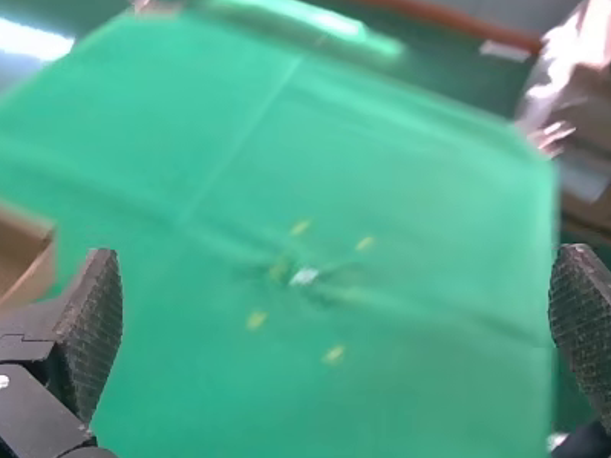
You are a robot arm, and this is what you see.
Guess how far the spot at pixel <152, 65> is from the lens.
A: 1.570 m
B: 0.799 m
C: 1.120 m
B
Does the spot at pixel <169, 395> or the spot at pixel <3, 42> sit farther from the camera?
A: the spot at pixel <169, 395>
B: the spot at pixel <3, 42>
B
Would the spot at pixel <68, 305> be more than 0.09 m from the camera in this shot?
A: Yes
B: No
A
what is distance between the spot at pixel <3, 42> and the spot at pixel <68, 305>
A: 3.211 m
B: 2.245 m
B
Of the spot at pixel <111, 339> and the spot at pixel <62, 88>, which sits deeper in the scene?
A: the spot at pixel <62, 88>
B: the spot at pixel <111, 339>
A
what depth is the spot at pixel <184, 343> at
A: 0.726 m
B: 0.498 m
B
Can you estimate how far the spot at pixel <111, 339> is from the spot at pixel <152, 65>?
A: 0.704 m
B: 0.270 m
C: 0.436 m
D: 1.138 m
A
